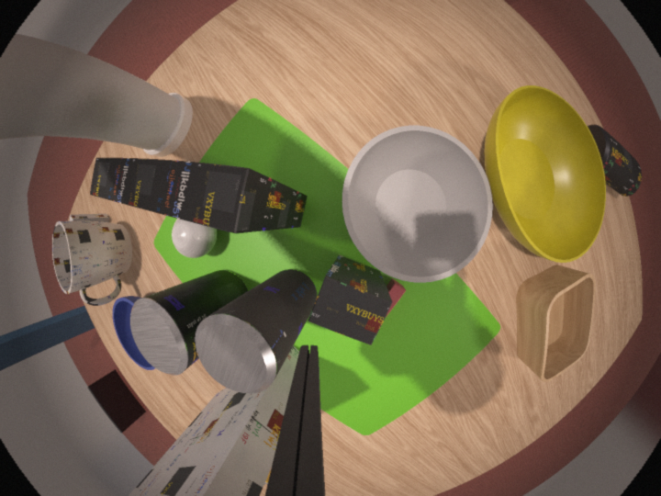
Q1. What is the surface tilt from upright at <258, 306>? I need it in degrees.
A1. Roughly 0°.

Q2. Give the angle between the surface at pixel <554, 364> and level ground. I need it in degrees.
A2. Roughly 90°.

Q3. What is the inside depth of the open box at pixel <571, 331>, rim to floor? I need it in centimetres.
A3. Roughly 6 centimeters.

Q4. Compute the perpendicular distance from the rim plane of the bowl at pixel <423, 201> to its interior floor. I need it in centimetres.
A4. Roughly 4 centimeters.

